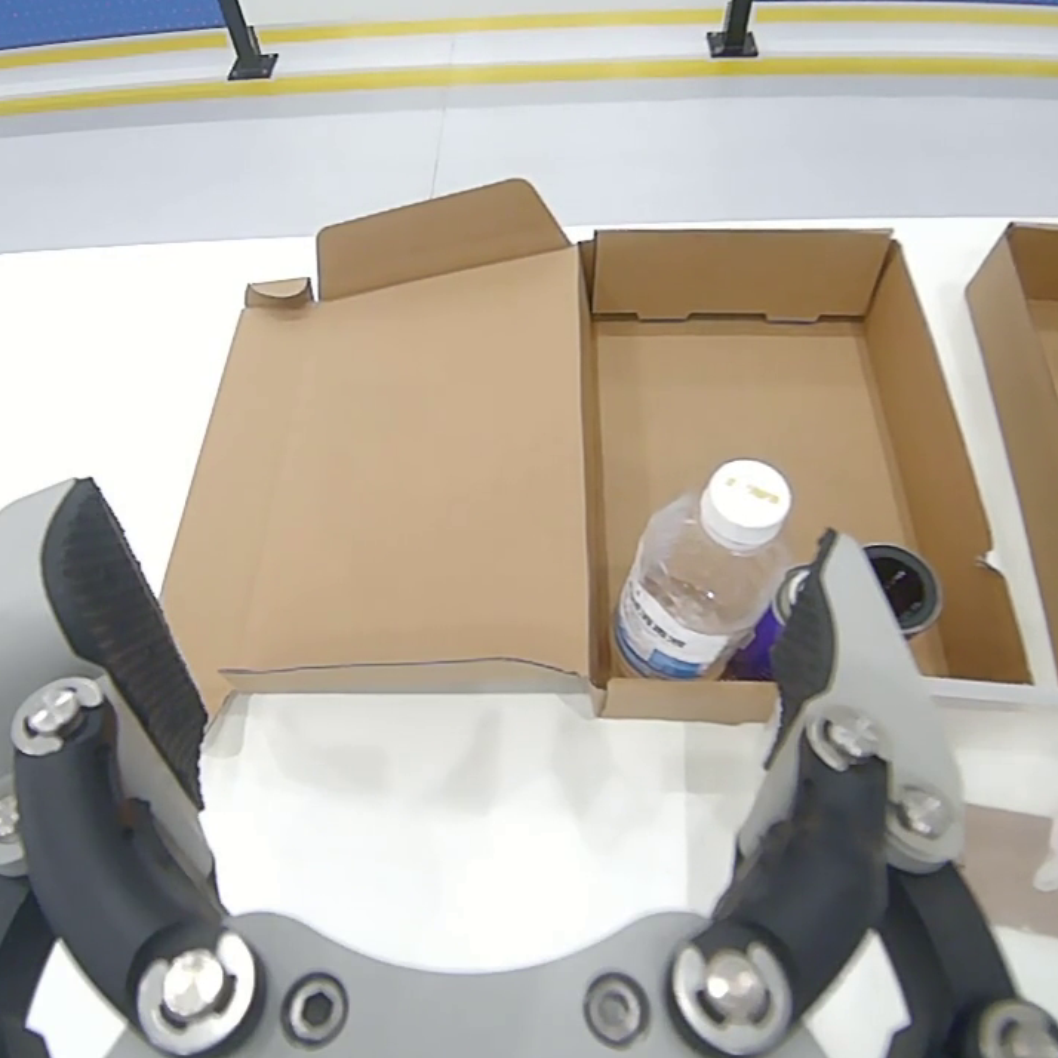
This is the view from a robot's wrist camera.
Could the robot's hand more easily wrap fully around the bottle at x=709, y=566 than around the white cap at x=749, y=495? No.
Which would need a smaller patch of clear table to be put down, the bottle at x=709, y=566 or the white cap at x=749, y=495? The white cap.
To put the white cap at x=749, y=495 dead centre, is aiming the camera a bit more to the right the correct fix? Yes.
